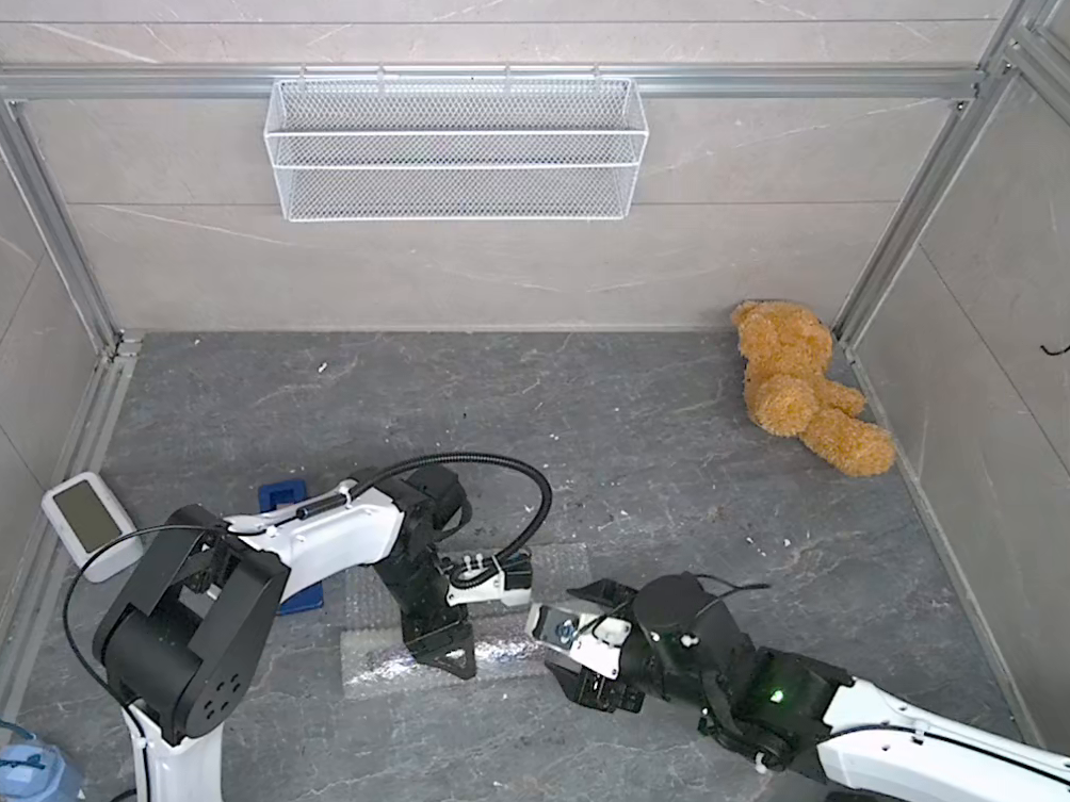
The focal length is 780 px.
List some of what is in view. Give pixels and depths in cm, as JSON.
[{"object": "tan teddy bear", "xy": [781, 401], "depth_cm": 95.4}]
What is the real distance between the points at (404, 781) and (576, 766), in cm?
18.3
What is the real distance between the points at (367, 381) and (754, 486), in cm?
57.1
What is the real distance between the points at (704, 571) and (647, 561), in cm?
7.1
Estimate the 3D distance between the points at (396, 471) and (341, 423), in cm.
44.5
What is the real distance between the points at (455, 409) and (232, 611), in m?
0.67
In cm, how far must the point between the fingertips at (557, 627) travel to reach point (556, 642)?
13.8
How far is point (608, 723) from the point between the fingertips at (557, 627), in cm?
14.2
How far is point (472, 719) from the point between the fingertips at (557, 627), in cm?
15.2
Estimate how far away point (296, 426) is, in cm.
112.5
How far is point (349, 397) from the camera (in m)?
1.16
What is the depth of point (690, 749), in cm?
83.8
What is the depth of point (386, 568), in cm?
77.2
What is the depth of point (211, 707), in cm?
50.0
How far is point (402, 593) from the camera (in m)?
0.79
